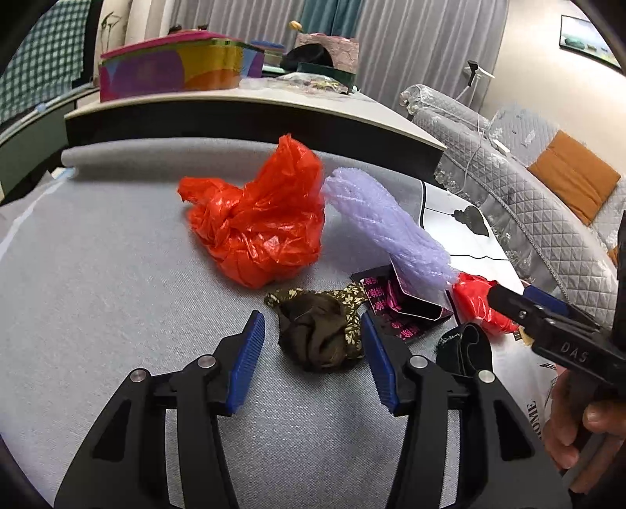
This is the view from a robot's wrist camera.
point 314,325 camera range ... 4.8 in
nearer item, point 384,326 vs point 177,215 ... point 384,326
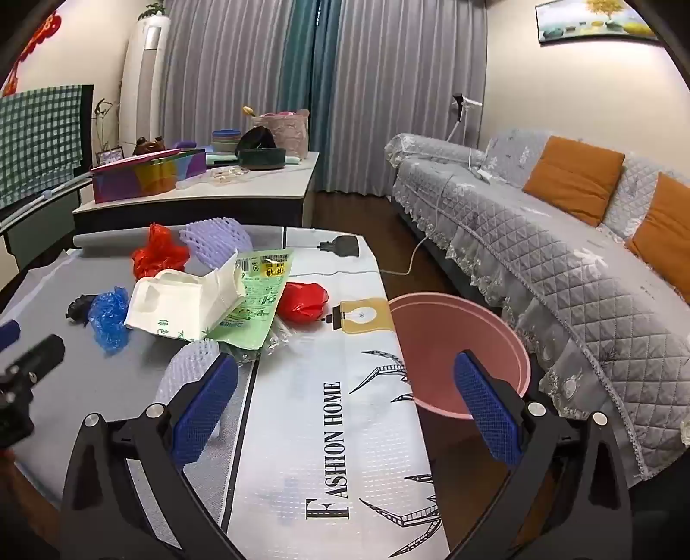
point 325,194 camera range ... 86.4 in
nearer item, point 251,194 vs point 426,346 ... point 251,194
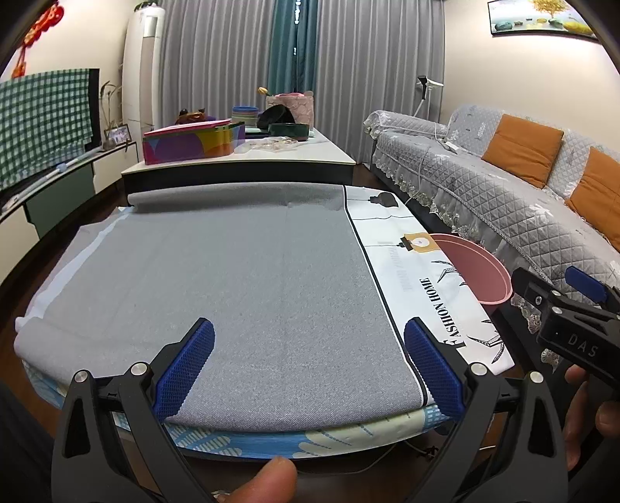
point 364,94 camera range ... 76.2 in
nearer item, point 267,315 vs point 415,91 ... point 267,315
